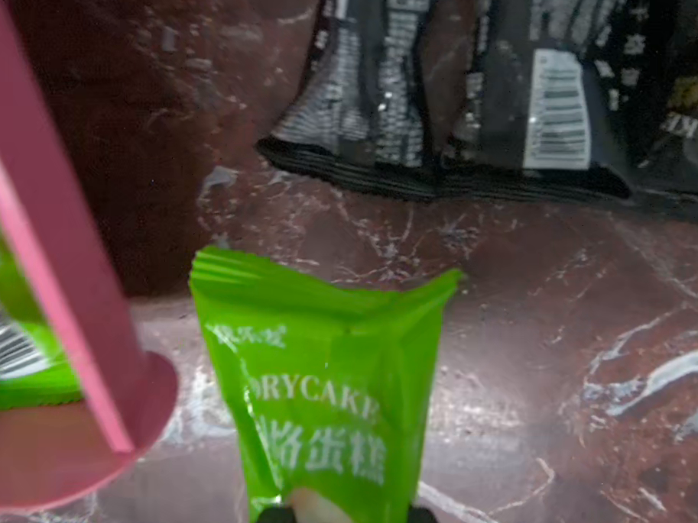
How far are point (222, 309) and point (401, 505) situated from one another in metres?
0.044

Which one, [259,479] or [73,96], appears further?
[73,96]

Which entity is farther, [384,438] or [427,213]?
[427,213]

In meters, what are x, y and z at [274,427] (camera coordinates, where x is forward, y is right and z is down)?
(0.092, -0.013, 0.027)

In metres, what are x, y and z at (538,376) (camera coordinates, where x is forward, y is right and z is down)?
(0.163, 0.059, 0.033)

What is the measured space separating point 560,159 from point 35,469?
0.143m

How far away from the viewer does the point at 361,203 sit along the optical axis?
160 mm

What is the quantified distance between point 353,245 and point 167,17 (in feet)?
0.288

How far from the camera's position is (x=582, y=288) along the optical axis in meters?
0.157

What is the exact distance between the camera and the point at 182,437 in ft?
0.603

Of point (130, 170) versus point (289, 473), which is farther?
point (130, 170)

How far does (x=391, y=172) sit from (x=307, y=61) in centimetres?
4.2

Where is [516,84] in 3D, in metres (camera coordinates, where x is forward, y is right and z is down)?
(0.119, 0.039, -0.039)

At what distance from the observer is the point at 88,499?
0.636 feet

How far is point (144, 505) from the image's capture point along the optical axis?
191 mm

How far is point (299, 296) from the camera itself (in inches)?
3.77

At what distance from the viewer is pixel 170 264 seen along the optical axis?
0.564ft

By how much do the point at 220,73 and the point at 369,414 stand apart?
11.5 cm

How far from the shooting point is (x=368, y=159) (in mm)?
137

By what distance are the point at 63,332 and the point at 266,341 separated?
0.153ft

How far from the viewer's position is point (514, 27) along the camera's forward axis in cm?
11.7

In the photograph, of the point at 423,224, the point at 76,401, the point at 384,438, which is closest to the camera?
the point at 384,438

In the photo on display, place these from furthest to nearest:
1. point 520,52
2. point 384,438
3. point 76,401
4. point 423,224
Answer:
point 423,224 → point 76,401 → point 520,52 → point 384,438
